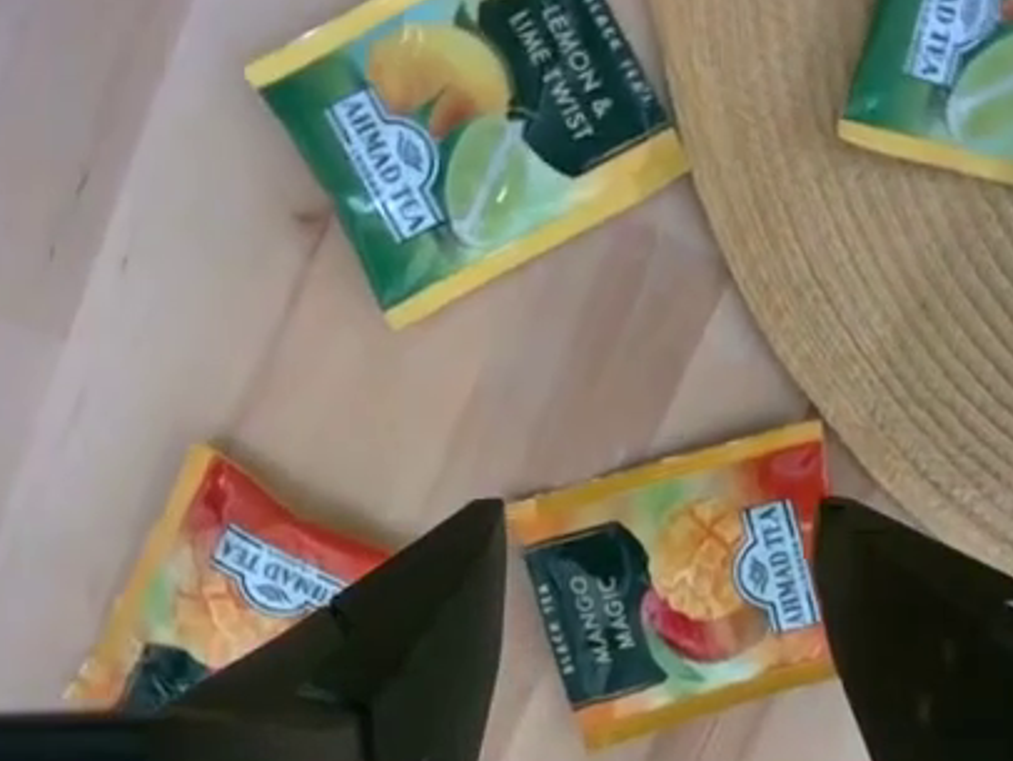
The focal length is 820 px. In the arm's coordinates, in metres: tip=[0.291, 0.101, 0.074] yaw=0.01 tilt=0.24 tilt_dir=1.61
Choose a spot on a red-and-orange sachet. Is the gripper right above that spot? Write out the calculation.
Red-and-orange sachet: pixel (230, 595)
Where the gripper would land: (647, 440)
Offset right in the image ≈ -0.097 m
Offset up in the image ≈ -0.036 m
Image right, in the arm's axes = (cos(yaw), sin(yaw)) = (cos(0.01), sin(0.01)) = (1.000, 0.010)
Image up, in the arm's axes = (-sin(yaw), cos(yaw)) = (-0.010, 1.000)
Move = offset right * image right + offset up * image up = -0.097 * (1.000, 0.010) + (-0.036) * (-0.010, 1.000) = (-0.097, -0.037) m
New position = tip + move = (0.291, 0.101) + (-0.097, -0.037) = (0.194, 0.064) m
Distance to move = sqrt((-0.097)^2 + (-0.037)^2) = 0.104 m
Lined up (within 0.02 m)? 0.104 >= 0.02, so no
